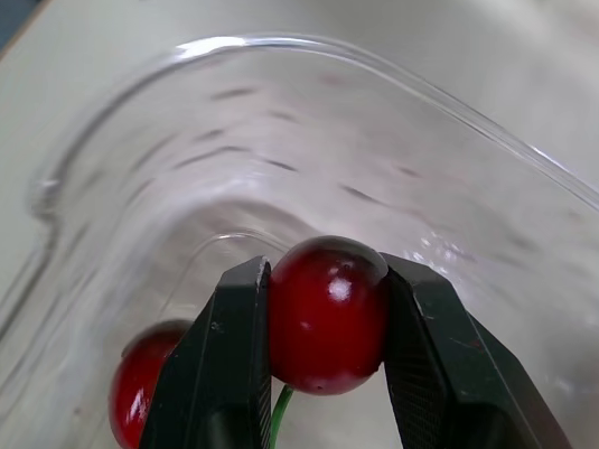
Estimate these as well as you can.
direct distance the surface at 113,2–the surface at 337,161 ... 8.8 centimeters
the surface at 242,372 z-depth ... 6.1 centimeters
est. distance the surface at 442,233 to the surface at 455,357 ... 8.9 centimeters
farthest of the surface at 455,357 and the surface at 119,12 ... The surface at 119,12
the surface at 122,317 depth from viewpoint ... 12.7 centimeters
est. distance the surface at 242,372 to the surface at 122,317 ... 8.0 centimeters
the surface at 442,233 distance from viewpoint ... 14.7 centimeters
